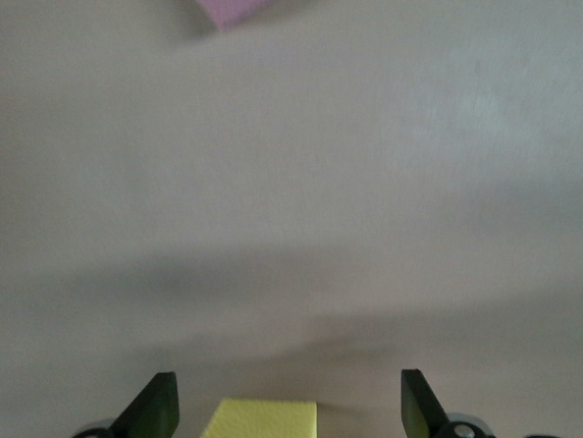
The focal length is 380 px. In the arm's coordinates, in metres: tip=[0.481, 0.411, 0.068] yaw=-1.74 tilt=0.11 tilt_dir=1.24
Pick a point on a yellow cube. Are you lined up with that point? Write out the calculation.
Yellow cube: pixel (255, 435)
Where the gripper would land: (310, 323)
Offset right in the picture ~ -0.024 m
Offset up in the picture ~ -0.048 m
Picture right, in the arm's axes = (cos(yaw), sin(yaw)) = (cos(-1.74), sin(-1.74)) = (-0.168, -0.986)
Picture up, in the arm's axes = (-sin(yaw), cos(yaw)) = (0.986, -0.168)
Move = offset right * picture right + offset up * picture up = -0.024 * (-0.168, -0.986) + (-0.048) * (0.986, -0.168) = (-0.043, 0.032) m
Goal = tip + move = (0.481, 0.411) + (-0.043, 0.032) = (0.438, 0.443) m
Distance to move = sqrt((-0.043)**2 + 0.032**2) = 0.054 m
Lined up (within 0.02 m)? 0.054 >= 0.02, so no
